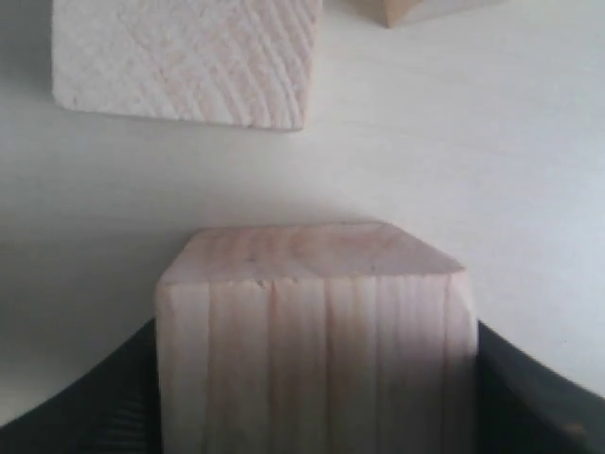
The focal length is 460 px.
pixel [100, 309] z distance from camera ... 14 centimeters
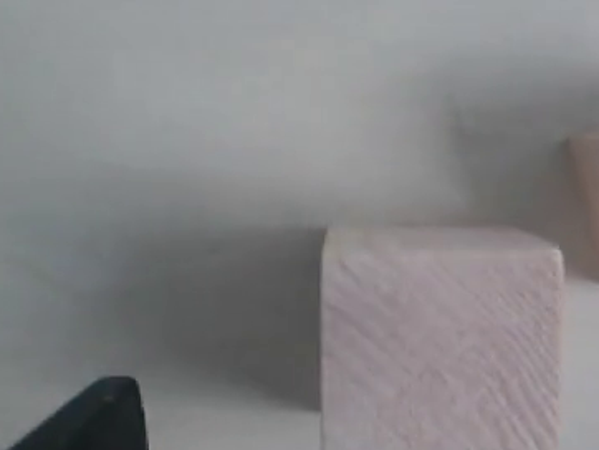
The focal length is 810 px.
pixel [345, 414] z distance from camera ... 16 centimeters
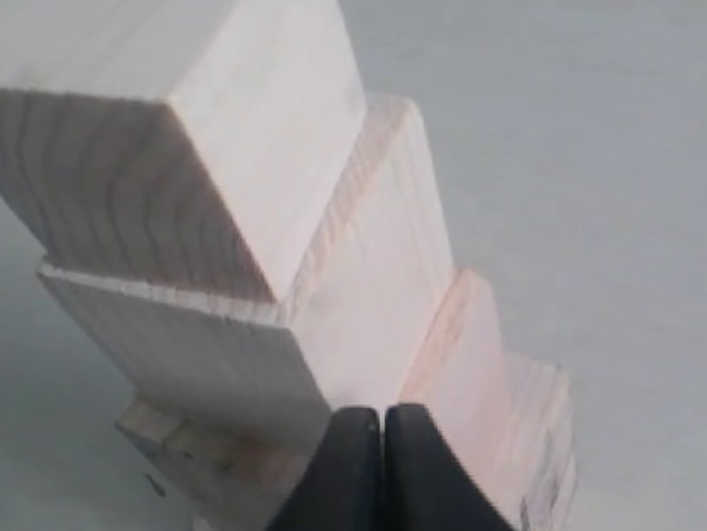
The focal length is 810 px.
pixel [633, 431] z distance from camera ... 29 centimeters
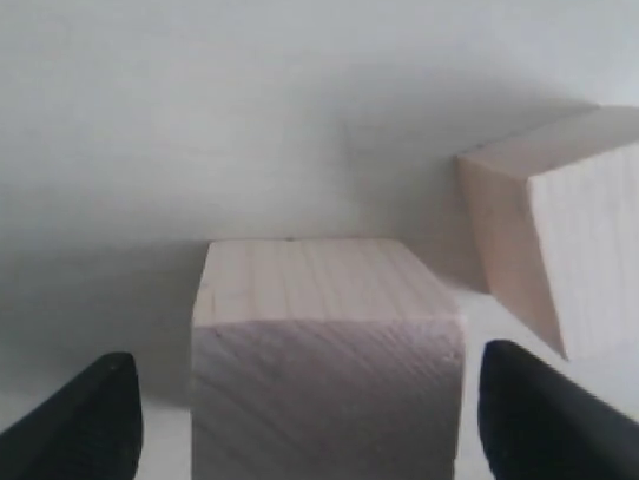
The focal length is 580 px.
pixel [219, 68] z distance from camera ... 13 centimeters
